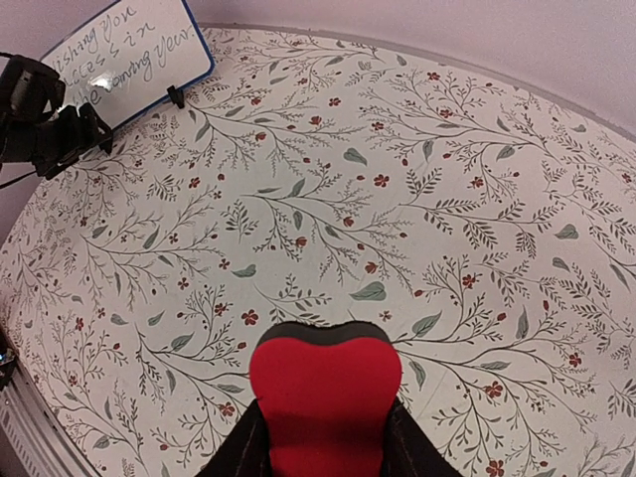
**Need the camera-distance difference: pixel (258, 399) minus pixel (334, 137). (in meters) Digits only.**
-0.322

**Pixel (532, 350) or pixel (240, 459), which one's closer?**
pixel (240, 459)

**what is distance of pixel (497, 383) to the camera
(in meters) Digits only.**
0.256

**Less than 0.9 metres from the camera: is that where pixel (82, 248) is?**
yep

